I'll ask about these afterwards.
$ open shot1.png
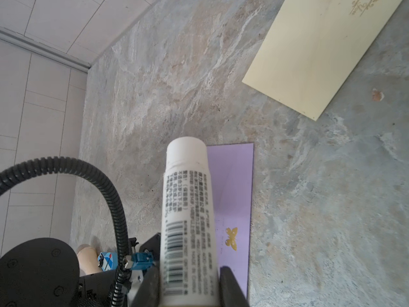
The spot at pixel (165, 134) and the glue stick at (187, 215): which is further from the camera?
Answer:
the spot at pixel (165, 134)
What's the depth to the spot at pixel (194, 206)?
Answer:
about 0.092 metres
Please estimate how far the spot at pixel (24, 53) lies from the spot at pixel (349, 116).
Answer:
about 0.895 metres
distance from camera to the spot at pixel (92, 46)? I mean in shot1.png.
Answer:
about 0.696 metres
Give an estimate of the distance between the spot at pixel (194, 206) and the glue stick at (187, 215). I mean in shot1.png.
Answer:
about 0.005 metres
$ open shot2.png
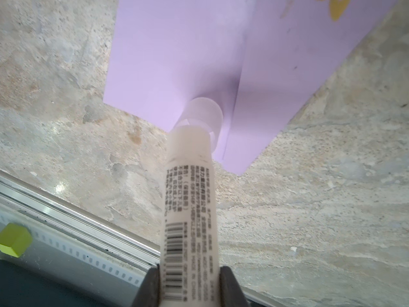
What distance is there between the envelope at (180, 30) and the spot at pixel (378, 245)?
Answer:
about 0.207 metres
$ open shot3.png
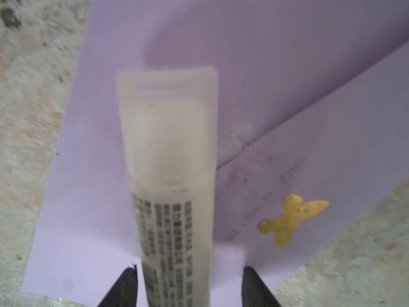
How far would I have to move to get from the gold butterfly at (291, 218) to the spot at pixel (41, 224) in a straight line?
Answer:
about 0.110 metres
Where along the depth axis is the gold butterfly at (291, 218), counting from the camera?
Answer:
about 0.087 metres
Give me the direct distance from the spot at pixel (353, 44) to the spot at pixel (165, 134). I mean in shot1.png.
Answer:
about 0.286 metres
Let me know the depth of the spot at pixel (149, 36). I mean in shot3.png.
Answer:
about 0.063 metres
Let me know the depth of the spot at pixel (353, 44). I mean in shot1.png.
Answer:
about 0.221 metres
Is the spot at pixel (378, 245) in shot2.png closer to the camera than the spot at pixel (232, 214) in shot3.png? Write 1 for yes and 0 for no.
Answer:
0
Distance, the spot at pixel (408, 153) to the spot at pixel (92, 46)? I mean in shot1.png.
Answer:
about 0.808 metres
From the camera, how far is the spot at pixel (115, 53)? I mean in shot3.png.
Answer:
about 0.065 metres
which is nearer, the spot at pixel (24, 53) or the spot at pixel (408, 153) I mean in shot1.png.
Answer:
the spot at pixel (408, 153)
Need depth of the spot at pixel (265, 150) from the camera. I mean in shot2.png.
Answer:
about 0.151 metres
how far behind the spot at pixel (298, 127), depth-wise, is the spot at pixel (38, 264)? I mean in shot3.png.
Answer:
about 0.036 metres
